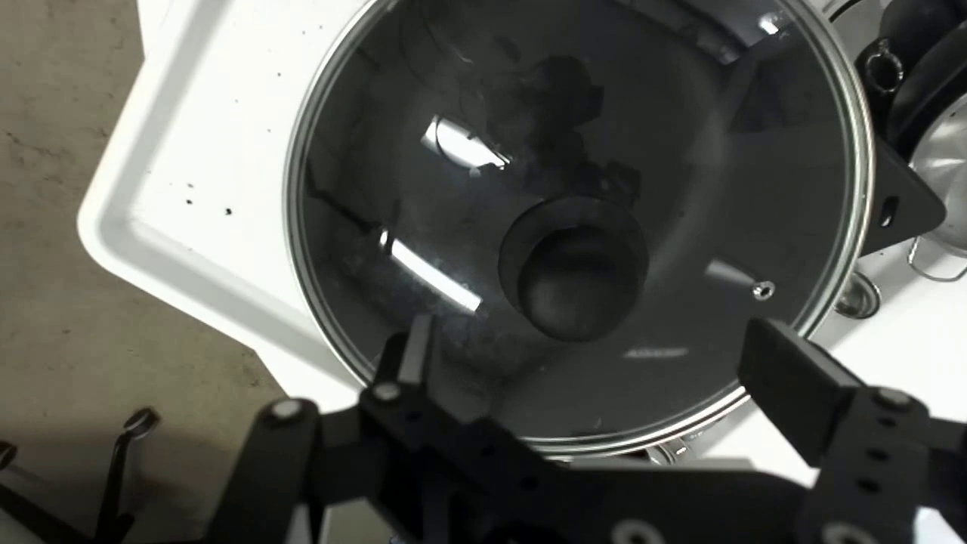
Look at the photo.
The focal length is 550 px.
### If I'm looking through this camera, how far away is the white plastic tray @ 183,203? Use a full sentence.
The distance from the camera to the white plastic tray @ 183,203 is 14.2 in.

